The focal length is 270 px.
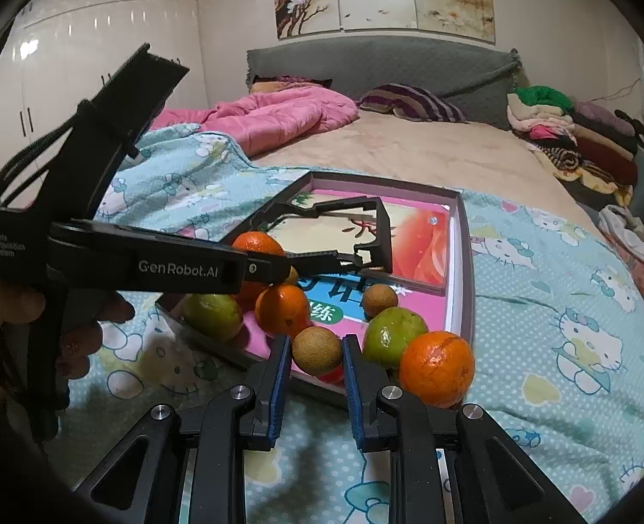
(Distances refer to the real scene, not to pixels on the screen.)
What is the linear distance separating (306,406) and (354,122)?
1144mm

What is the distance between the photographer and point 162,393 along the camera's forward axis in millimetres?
151

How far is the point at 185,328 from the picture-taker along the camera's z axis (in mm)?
167

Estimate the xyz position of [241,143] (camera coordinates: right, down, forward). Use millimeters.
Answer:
(-183, -274, 550)

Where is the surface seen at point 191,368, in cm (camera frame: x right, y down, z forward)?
(-9.8, 7.9, 17.0)

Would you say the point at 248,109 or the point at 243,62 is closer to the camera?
the point at 248,109

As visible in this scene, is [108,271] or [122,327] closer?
[108,271]

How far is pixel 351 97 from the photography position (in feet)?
5.544

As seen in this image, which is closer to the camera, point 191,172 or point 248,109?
point 191,172

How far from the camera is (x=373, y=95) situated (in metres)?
1.355

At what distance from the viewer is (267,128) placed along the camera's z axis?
0.631 m

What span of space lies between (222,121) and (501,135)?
4.155ft

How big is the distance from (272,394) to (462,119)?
1.618 metres

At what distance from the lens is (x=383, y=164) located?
51.8cm

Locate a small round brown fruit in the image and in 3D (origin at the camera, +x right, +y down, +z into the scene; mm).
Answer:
(317, 351), at (-2, 39, 110)

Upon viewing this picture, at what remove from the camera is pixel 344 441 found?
12.5 centimetres

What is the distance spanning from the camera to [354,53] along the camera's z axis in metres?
1.508

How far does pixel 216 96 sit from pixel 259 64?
78.4cm
